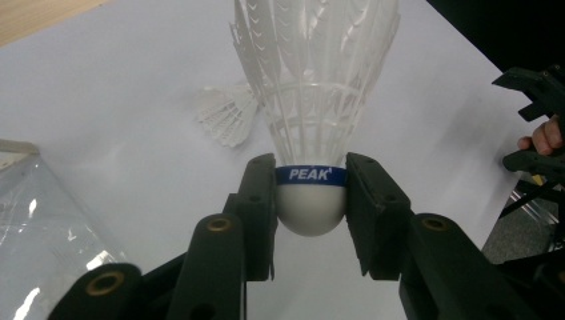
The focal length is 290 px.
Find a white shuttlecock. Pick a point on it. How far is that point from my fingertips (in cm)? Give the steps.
Where the fingertips would meet: at (307, 179), depth ~ 11.4 cm
White shuttlecock: at (227, 104), depth ~ 31.4 cm
Forward = object depth - fingertip depth = 31.4 - 11.4 = 20.0 cm
Right of the fingertips ~ -7.0 cm
Down from the fingertips ~ -6.8 cm
Total distance = sqrt(forward**2 + right**2 + down**2) = sqrt(20.0**2 + (-7.0)**2 + (-6.8)**2) = 22.3 cm
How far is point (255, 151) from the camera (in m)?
0.31
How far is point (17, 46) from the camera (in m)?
0.27
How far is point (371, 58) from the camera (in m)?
0.08
